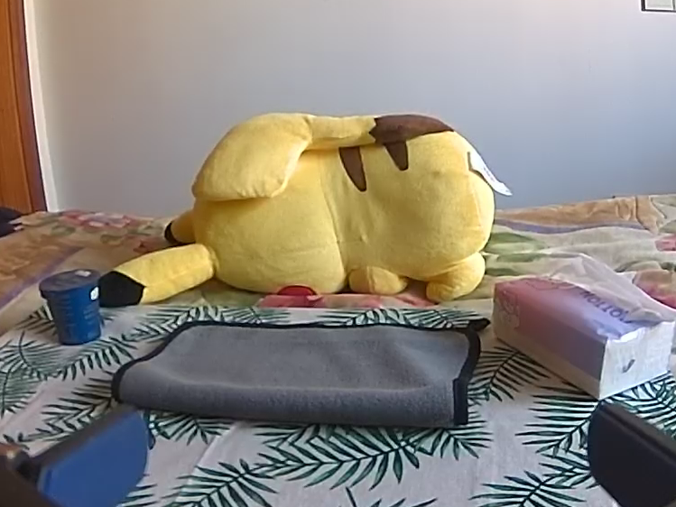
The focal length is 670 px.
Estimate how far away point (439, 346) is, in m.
0.591
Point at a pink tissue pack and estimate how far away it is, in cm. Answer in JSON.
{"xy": [580, 318], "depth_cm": 51.9}
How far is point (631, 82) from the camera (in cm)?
163.9
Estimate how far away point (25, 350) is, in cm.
62.7
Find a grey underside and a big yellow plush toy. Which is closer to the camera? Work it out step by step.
Grey underside: pixel (369, 376), depth ≈ 54.0 cm
Big yellow plush toy: pixel (365, 205), depth ≈ 79.8 cm
Compare the depths: 54.0 < 79.8
Closer: grey underside
